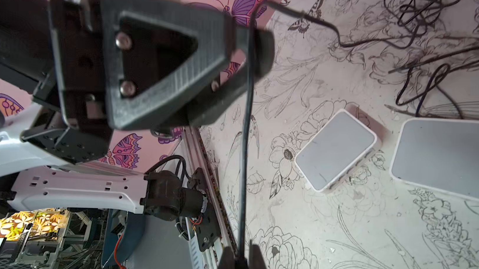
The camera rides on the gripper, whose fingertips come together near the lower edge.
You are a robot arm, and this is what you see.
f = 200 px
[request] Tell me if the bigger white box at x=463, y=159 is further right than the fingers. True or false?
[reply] true
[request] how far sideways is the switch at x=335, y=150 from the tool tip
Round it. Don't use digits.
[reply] right: five inches
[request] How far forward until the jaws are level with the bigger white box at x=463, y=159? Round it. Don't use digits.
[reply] four inches
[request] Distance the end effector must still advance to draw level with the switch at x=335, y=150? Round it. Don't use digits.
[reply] seven inches
